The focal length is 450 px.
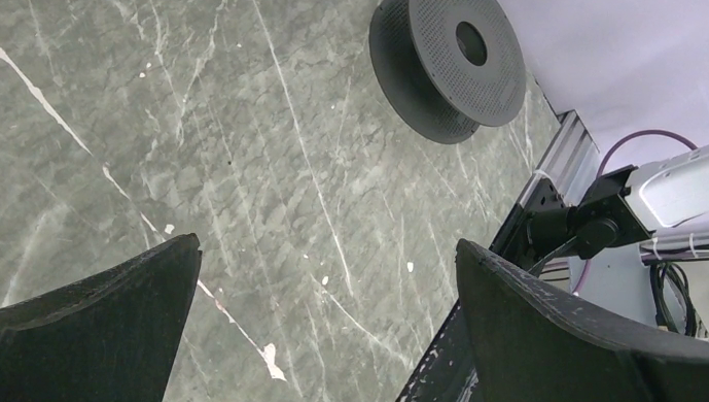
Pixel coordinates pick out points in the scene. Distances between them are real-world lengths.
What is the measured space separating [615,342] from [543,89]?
31.25 inches

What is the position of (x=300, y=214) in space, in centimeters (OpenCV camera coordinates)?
(-4.8, 1.2, 40.0)

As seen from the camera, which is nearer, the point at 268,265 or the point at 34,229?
the point at 34,229

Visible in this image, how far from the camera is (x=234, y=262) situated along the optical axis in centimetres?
35.4

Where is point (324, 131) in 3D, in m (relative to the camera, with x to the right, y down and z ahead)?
(-0.030, -0.068, 0.436)

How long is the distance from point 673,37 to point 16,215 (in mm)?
786

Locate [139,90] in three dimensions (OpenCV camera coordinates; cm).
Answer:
(-16.6, -8.5, 33.6)

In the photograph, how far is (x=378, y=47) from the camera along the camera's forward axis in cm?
50.1

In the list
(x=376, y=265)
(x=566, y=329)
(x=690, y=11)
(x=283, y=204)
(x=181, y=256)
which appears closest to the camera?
(x=566, y=329)

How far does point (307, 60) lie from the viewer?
0.441m

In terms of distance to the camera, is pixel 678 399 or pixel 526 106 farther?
pixel 526 106

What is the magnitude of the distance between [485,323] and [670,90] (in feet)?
2.396

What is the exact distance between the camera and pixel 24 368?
2.64 inches

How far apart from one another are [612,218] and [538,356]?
473 millimetres

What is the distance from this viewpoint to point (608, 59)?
2.264 ft

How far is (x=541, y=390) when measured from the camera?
0.284 ft

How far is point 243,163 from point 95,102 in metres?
0.118

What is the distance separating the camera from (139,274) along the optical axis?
10.5 centimetres

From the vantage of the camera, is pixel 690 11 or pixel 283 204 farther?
pixel 690 11

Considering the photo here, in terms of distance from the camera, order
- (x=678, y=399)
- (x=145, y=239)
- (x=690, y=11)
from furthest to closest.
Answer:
1. (x=690, y=11)
2. (x=145, y=239)
3. (x=678, y=399)

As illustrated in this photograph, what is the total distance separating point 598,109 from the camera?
74.8 centimetres

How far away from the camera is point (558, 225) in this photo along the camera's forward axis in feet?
1.817

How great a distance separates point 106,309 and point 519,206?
0.584 m
